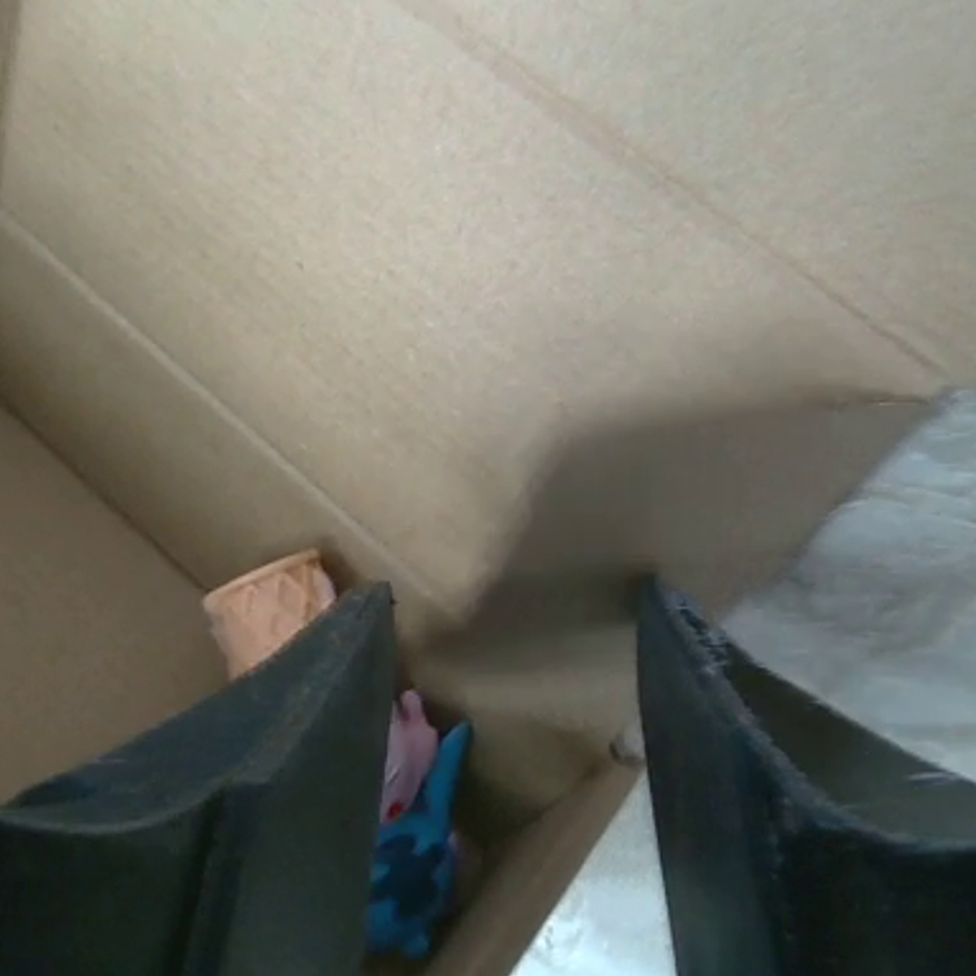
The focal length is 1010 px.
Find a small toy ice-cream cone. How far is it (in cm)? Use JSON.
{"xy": [256, 612], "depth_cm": 18.7}
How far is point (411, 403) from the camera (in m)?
0.179
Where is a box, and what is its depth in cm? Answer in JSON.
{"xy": [482, 230], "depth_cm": 15.7}
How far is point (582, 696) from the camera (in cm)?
18.6
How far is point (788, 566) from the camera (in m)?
0.153
